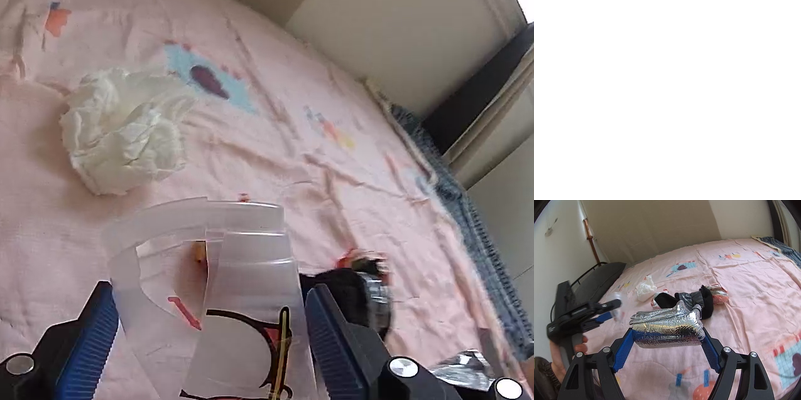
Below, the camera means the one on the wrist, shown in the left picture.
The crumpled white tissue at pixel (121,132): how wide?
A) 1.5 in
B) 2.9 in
B) 2.9 in
